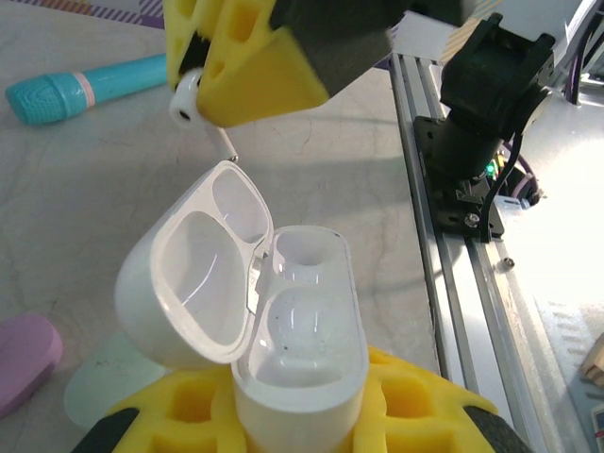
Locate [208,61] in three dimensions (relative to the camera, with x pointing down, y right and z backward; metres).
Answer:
(-0.049, -0.026, -0.110)

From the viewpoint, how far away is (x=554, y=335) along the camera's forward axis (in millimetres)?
300

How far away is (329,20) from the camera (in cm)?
9.9

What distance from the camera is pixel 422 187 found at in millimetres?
405

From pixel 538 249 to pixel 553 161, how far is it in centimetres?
18.2

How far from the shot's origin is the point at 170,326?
0.04 metres

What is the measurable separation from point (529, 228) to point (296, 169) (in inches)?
9.89

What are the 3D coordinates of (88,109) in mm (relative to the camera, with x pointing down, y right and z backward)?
(-133, -233, -411)

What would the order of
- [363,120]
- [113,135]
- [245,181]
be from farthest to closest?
[363,120] → [113,135] → [245,181]

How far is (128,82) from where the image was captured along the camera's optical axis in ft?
1.38

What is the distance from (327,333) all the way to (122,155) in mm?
365

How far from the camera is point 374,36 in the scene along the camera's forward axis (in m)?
0.12

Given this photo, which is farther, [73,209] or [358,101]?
[358,101]

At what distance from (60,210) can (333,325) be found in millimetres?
323

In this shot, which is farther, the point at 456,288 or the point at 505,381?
the point at 456,288

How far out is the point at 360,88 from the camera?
0.54m

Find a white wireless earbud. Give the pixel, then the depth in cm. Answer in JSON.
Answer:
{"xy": [186, 99], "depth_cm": 11.2}

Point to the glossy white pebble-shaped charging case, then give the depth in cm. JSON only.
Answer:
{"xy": [302, 321], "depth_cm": 6.8}

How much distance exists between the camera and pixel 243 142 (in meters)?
0.41
